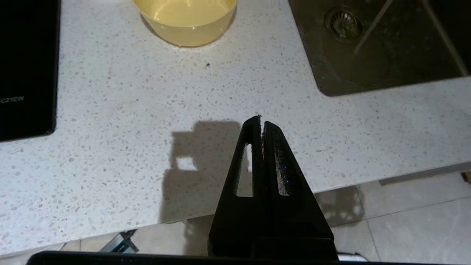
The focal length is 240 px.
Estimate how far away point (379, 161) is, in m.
0.253
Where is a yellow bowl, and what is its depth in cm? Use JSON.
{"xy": [190, 13], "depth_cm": 30.7}
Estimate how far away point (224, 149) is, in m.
0.253
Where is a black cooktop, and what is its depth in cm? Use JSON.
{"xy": [28, 16], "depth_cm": 29.0}
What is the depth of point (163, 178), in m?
0.241
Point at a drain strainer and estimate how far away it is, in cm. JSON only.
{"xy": [344, 22], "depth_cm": 31.4}
